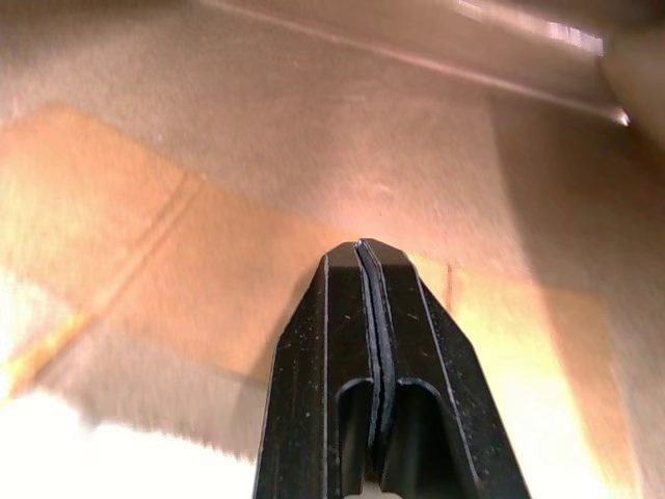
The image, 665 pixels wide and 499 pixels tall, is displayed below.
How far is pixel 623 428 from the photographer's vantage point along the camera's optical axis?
0.294 feet

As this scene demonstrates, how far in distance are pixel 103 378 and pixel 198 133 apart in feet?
0.235

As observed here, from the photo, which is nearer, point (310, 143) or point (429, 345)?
point (429, 345)

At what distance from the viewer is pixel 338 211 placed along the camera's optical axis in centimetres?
11.1

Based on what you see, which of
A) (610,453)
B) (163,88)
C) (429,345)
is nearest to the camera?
(429,345)

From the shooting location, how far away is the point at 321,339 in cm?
6.3

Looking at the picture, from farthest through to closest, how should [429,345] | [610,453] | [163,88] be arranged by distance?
[163,88] → [610,453] → [429,345]

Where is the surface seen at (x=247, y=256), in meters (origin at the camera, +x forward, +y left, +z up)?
(0.101, 0.020, -0.002)

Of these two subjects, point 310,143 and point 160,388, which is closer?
point 160,388

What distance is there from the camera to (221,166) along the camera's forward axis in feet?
0.378

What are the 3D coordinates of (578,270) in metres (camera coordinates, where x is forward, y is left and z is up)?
(0.113, -0.069, -0.006)

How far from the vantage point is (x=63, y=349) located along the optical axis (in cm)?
8.6

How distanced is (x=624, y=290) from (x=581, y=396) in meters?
0.037

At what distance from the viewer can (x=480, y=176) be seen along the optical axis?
0.126m

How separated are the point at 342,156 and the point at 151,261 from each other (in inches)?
2.42

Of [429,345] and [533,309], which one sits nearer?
[429,345]

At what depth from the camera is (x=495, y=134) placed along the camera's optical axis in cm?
13.4

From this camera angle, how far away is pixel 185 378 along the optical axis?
82 millimetres

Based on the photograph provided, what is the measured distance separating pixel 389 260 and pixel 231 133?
0.228 feet

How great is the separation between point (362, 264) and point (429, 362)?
0.025 m

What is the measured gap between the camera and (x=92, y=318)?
0.088 m

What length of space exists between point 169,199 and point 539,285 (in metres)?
0.099

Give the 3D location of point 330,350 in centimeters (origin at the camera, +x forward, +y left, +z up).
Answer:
(6.1, -0.1, -1.5)
